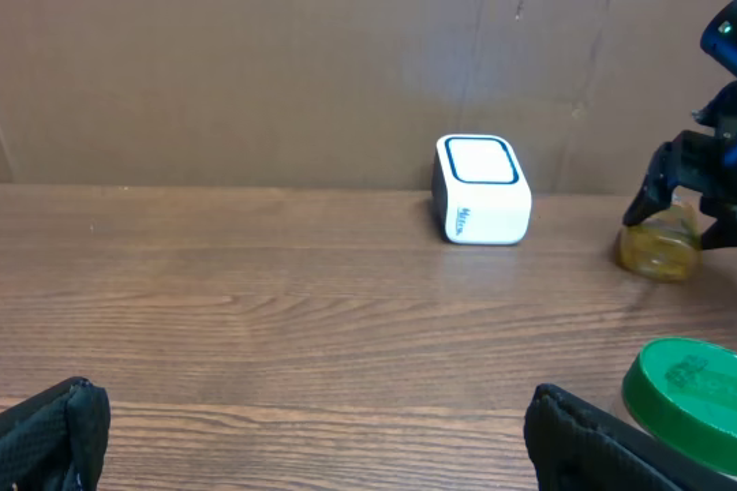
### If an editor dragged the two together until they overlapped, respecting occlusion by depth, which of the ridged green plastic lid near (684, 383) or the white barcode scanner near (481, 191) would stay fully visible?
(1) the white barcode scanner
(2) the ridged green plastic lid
2

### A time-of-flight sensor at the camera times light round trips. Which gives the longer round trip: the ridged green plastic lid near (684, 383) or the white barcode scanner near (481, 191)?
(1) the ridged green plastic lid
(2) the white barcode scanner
2

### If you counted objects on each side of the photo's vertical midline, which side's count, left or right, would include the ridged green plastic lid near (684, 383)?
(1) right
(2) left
1

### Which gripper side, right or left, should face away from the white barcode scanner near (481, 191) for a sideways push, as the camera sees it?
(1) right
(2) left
2

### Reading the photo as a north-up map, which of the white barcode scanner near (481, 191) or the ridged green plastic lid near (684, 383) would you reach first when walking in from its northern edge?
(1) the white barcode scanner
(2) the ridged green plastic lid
1

